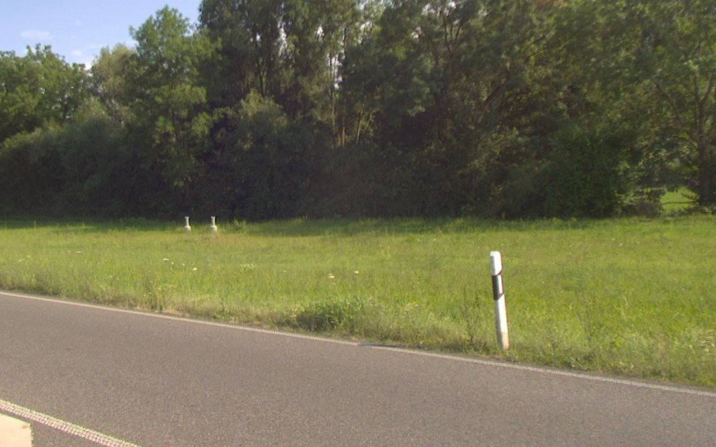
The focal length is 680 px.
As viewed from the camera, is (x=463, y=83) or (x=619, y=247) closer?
(x=619, y=247)

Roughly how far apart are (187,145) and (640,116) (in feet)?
92.6

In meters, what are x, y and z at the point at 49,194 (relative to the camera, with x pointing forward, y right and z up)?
(56.01, -26.68, 2.43)

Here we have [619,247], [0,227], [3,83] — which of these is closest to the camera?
[619,247]

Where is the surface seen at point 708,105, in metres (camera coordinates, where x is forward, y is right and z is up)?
(39.02, 17.70, 6.00)

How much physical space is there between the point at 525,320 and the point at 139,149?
150ft

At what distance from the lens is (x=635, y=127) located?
119 ft

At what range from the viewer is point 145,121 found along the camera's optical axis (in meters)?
46.7

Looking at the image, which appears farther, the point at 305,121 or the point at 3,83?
the point at 3,83

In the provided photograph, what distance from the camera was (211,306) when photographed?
1001cm

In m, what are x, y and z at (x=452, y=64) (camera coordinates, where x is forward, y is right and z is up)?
(46.67, 6.00, 10.19)

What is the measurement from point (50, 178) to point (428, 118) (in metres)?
32.9

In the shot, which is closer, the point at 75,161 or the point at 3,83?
the point at 75,161

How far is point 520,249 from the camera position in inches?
979

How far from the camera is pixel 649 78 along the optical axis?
3540 cm

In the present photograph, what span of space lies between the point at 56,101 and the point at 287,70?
34831 mm

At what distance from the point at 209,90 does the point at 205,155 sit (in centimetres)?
552

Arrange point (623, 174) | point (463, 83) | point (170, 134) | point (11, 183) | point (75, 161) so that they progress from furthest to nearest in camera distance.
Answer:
point (11, 183)
point (75, 161)
point (170, 134)
point (463, 83)
point (623, 174)

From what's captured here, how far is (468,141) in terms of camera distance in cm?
4140

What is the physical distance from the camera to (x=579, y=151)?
37.5 meters

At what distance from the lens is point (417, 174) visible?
4267 cm

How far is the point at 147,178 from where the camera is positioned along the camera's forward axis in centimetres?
5147

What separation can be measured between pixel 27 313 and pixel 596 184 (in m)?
33.4
